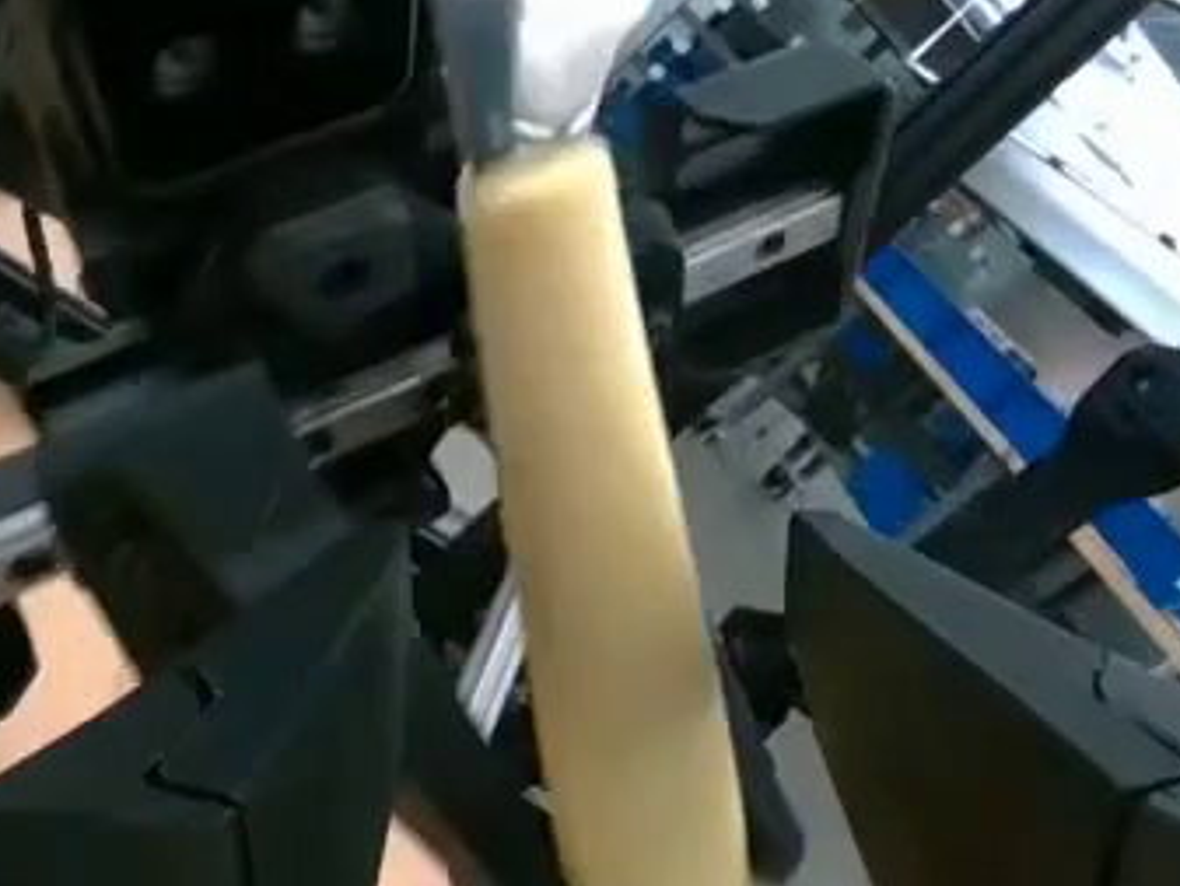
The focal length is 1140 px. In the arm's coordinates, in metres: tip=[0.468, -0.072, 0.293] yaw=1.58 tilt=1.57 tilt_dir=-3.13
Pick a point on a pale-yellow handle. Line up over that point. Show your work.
Pale-yellow handle: at (565, 485)
Going straight down, the gripper lands: below the image
Offset right in the image ≈ -0.010 m
Offset up in the image ≈ -0.008 m, after correcting for the viewing angle (in raw pixels, the point is above the landing spot)
Image right, in the arm's axes = (cos(yaw), sin(yaw)) = (cos(1.58), sin(1.58)) = (-0.009, 1.000)
Image up, in the arm's axes = (-sin(yaw), cos(yaw)) = (-1.000, -0.009)
Move = offset right * image right + offset up * image up = -0.010 * (-0.009, 1.000) + (-0.008) * (-1.000, -0.009) = (0.008, -0.010) m
Target = tip + move = (0.468, -0.072) + (0.008, -0.010) = (0.476, -0.082) m
Distance to move = sqrt(0.008^2 + (-0.010)^2) = 0.013 m
Lined up to begin with (within 0.02 m)? 0.013 < 0.02, so yes
